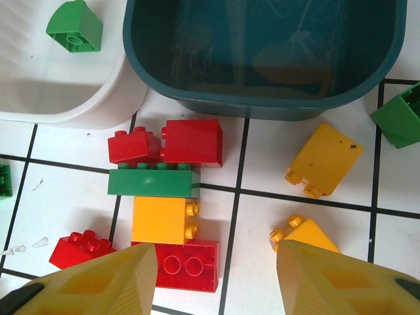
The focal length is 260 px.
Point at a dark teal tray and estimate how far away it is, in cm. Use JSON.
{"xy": [262, 105], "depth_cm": 14.5}
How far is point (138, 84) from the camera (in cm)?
20.1
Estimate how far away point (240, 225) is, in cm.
20.1
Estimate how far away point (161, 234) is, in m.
0.18
